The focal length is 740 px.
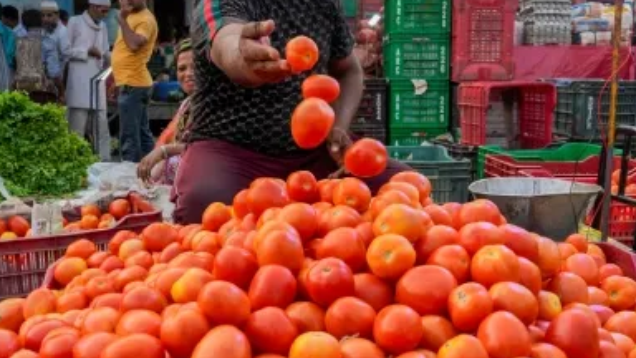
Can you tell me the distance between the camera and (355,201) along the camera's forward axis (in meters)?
2.29

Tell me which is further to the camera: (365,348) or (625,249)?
(625,249)

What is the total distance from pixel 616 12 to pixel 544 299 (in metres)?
2.92

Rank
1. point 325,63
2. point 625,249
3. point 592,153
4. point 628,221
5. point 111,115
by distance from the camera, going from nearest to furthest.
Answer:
1. point 625,249
2. point 325,63
3. point 628,221
4. point 592,153
5. point 111,115

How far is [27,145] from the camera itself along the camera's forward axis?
7.82 m

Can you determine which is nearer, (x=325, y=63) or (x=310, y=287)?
(x=310, y=287)

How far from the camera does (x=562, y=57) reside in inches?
435

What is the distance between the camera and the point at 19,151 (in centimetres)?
781

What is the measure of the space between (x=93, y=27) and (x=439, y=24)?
465 cm

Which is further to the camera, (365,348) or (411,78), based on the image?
(411,78)

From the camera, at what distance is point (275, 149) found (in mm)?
3366

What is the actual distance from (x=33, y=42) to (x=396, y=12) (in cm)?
465

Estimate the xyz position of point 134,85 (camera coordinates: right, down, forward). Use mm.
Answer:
(-2118, -1086, 8585)

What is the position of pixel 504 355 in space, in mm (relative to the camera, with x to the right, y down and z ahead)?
(407, 385, 1605)

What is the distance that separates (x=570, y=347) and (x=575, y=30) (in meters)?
11.2

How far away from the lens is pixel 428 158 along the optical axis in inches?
244

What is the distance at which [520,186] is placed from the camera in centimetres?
421

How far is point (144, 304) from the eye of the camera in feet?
6.17

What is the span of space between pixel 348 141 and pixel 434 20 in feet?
19.3

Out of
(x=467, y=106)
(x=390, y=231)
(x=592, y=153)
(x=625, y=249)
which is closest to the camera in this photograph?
(x=390, y=231)

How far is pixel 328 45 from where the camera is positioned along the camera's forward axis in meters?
3.53

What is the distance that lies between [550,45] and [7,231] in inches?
345

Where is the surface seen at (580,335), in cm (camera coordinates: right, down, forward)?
(61, 36, 170)
